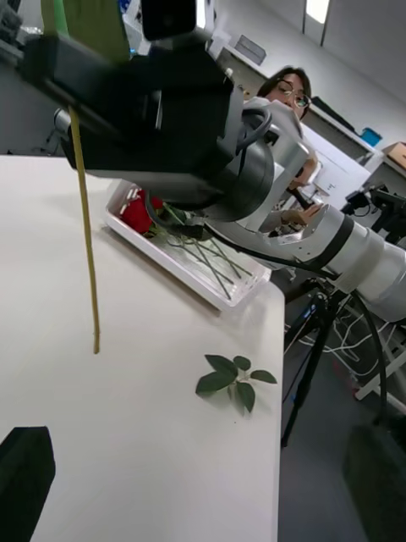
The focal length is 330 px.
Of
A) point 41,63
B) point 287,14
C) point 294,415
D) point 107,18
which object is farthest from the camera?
point 287,14

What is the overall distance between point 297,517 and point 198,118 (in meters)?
1.687

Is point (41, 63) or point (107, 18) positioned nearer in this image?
point (41, 63)

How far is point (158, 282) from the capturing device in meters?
0.646

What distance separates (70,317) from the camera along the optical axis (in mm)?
438

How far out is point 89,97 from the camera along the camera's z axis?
0.517ft

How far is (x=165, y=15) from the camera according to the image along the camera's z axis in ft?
0.686

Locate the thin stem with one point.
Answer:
(88, 254)

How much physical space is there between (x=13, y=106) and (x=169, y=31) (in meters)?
4.069

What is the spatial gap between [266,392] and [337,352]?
9.251 feet

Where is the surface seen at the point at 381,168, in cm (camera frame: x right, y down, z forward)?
(280.6, -159.0, 511.0)

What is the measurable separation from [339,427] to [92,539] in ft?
7.215

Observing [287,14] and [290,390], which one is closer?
[290,390]

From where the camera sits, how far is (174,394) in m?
0.435

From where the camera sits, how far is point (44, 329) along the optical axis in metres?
0.398

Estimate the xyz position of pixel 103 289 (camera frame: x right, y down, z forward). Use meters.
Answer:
(-0.155, 0.029, 0.528)

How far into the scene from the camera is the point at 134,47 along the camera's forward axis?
1893mm

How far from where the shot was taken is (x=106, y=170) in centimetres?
20.7
